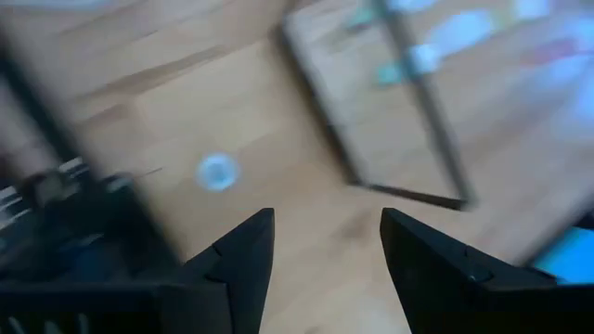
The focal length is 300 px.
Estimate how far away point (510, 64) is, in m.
0.395
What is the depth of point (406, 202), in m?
0.408
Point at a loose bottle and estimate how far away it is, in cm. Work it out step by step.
Pixel: (216, 172)
Edges: (196, 172), (238, 172)
Apparent size = 238 - 196 = 42 px
Real size: about 4.4 cm
Distance from the camera = focal length * real size / apparent size = 300 * 4.4 / 42 = 31.4 cm
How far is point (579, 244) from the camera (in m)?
0.511
